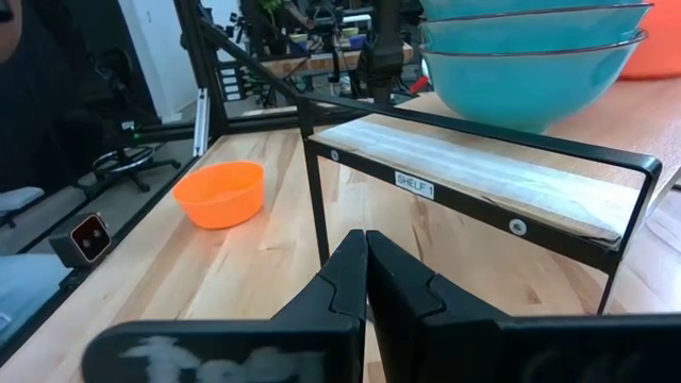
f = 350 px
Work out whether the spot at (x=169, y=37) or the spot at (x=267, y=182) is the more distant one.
The spot at (x=169, y=37)
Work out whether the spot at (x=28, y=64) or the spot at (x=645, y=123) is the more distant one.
The spot at (x=28, y=64)
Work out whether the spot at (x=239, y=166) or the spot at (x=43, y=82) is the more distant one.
The spot at (x=43, y=82)
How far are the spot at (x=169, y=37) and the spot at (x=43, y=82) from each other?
Approximately 5.0 feet
